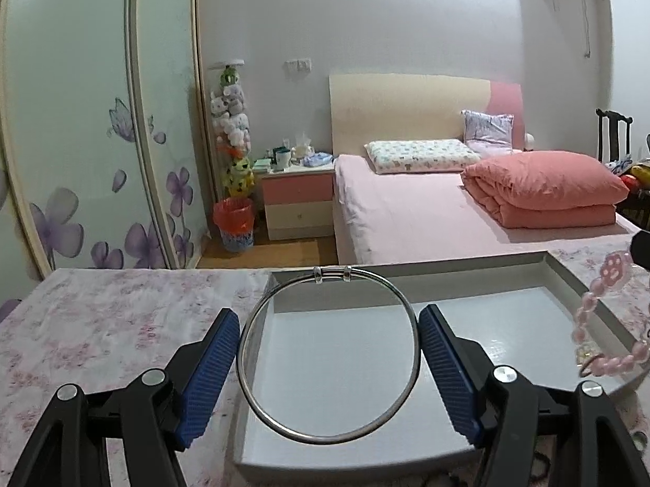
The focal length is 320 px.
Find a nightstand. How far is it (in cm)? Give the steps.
Position in the image: (299, 193)
Edges: (294, 165), (300, 238)
Span in pixels = √((300 - 294)² + (238 - 165)²) = 73 px
Physical span ≈ 47.2 cm
Distance from the camera = focal length · physical span / span in pixels = 320 · 47.2 / 73 = 206.9 cm
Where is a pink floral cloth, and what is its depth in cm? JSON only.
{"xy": [94, 329], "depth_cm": 27.8}
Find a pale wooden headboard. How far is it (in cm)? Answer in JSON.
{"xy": [369, 106], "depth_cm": 201.7}
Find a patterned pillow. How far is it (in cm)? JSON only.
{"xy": [389, 155], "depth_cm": 179.0}
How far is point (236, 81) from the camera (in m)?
1.840
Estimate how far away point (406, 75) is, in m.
1.950
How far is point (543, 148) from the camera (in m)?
2.216
